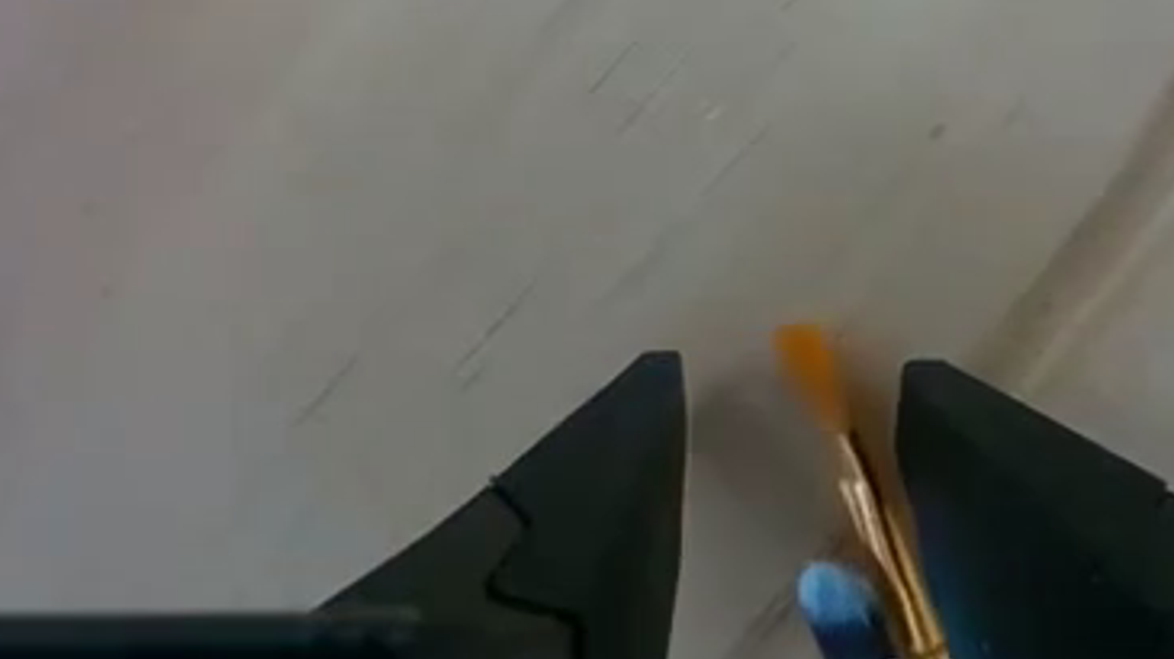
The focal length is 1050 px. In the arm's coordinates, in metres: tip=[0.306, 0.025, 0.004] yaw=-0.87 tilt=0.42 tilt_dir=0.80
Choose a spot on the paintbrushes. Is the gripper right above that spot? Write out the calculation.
Paintbrushes: at (844, 609)
Where the gripper would land: (797, 400)
Gap right in the picture ~ 0.005 m
Gap up in the picture ~ -0.021 m
Picture right, in the arm's axes = (cos(yaw), sin(yaw)) = (cos(-0.87), sin(-0.87)) = (0.645, -0.764)
Picture up, in the arm's axes = (-sin(yaw), cos(yaw)) = (0.764, 0.645)
Move = gap right * picture right + gap up * picture up = 0.005 * (0.645, -0.764) + (-0.021) * (0.764, 0.645) = (-0.013, -0.017) m
New position = tip + move = (0.306, 0.025) + (-0.013, -0.017) = (0.293, 0.008) m
Distance to move = sqrt((-0.013)**2 + (-0.017)**2) = 0.021 m
Lined up (within 0.02 m)? 0.021 >= 0.02, so no
